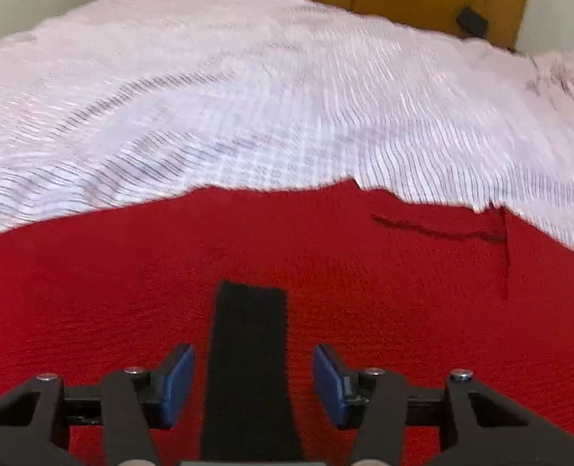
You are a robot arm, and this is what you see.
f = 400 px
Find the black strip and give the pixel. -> column 250, row 362
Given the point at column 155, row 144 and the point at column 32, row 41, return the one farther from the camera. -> The point at column 32, row 41.
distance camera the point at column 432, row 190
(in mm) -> 338 millimetres or so.
